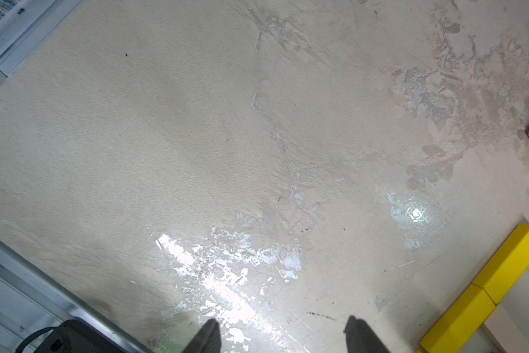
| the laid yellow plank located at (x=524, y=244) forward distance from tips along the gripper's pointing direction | 15 cm |
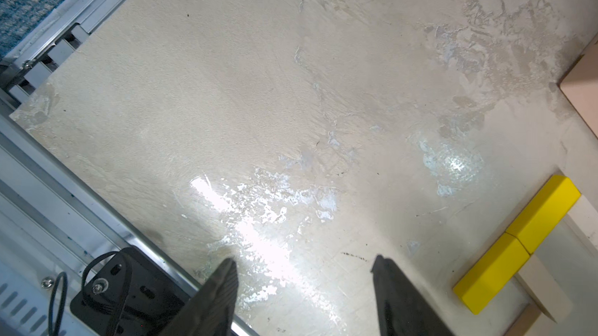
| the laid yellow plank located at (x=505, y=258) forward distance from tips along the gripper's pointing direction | 12 cm |
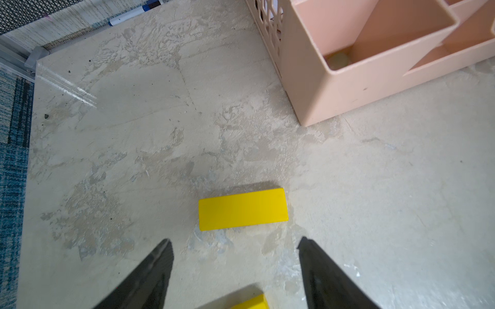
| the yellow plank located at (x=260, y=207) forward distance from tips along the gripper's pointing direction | 7 cm |
